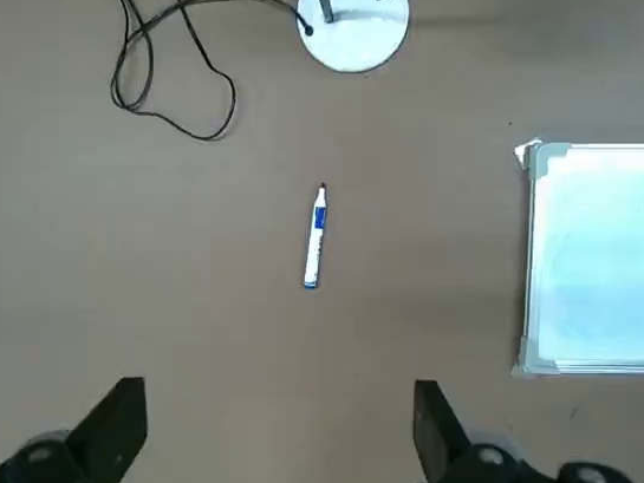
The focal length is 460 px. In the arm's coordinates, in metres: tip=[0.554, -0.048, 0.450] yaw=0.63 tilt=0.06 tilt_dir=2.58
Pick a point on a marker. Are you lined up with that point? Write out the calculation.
Marker: at (319, 207)
Going straight down, the gripper lands at: (314, 253)
Gap right in the image ≈ 0.006 m
Gap up in the image ≈ 0.060 m
Image right, in the arm's axes = (cos(yaw), sin(yaw)) = (cos(0.63), sin(0.63)) = (0.808, 0.589)
Image up, in the arm's axes = (-sin(yaw), cos(yaw)) = (-0.589, 0.808)
Move = gap right · image right + gap up · image up = 0.006 · (0.808, 0.589) + 0.060 · (-0.589, 0.808) = (-0.030, 0.052) m
Target = tip + move = (0.554, -0.048) + (-0.030, 0.052) = (0.524, 0.004) m
Distance to move = √((-0.030)² + 0.052²) = 0.060 m
Lined up (within 0.02 m)? 0.060 ≥ 0.02, so no
